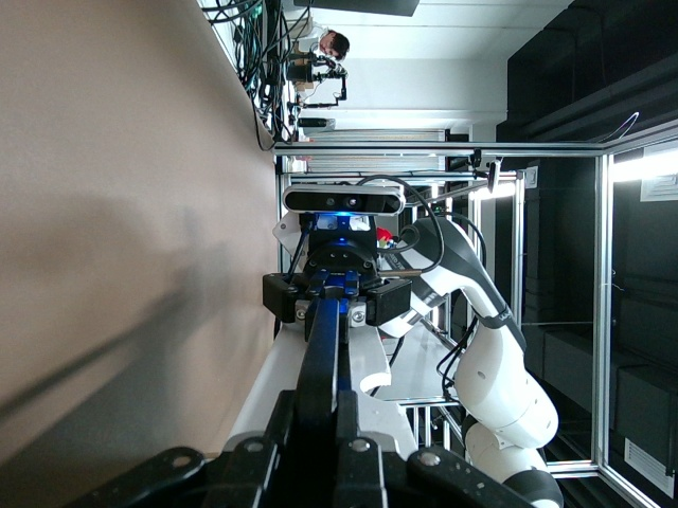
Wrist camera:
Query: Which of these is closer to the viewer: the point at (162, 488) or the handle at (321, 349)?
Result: point at (162, 488)
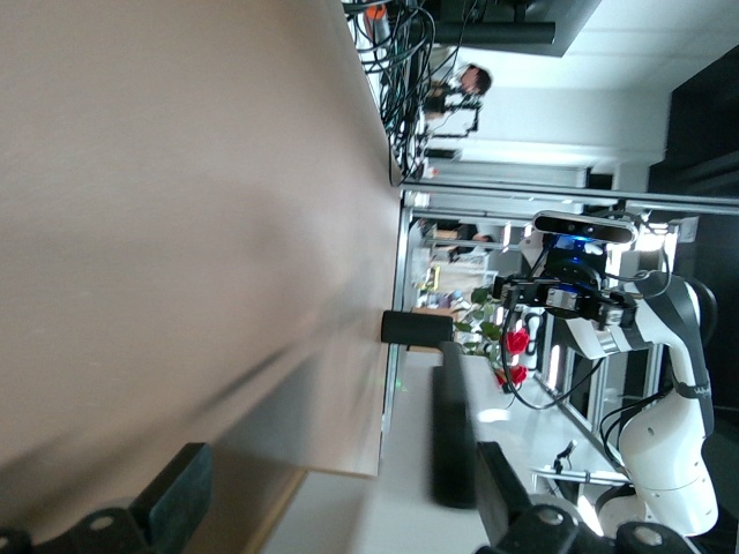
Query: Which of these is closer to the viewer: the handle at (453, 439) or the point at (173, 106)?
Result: point at (173, 106)
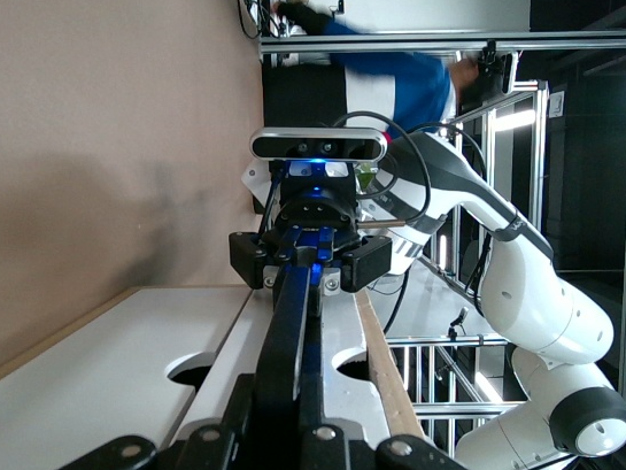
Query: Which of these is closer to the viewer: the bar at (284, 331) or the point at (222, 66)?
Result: bar at (284, 331)
